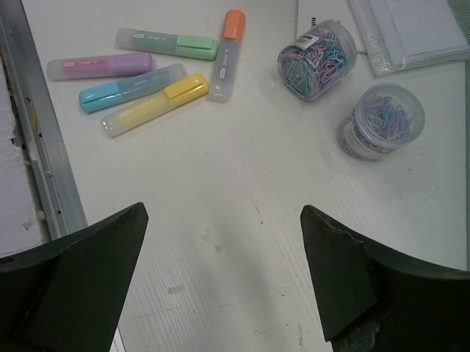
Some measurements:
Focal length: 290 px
If the camera panned right, would the jar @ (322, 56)'s distance from the centre of the view grow? -> No.
Where would you grab the jar, its right or left side, to pull it out toward the nearest side edge of the image? -> Right.
